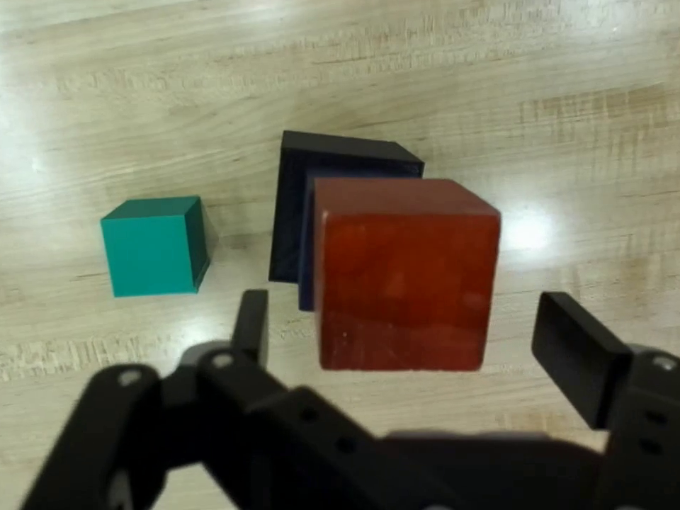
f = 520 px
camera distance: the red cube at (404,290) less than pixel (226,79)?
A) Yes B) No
A) Yes
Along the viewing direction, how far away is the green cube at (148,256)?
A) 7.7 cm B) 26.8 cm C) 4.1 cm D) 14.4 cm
B) 26.8 cm
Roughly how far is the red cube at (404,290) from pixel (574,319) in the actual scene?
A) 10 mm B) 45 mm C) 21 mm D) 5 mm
B) 45 mm
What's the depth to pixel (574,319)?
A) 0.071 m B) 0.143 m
B) 0.143 m
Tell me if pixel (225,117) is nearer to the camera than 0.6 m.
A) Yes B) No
A) Yes
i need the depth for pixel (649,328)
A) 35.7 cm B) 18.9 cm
A) 35.7 cm
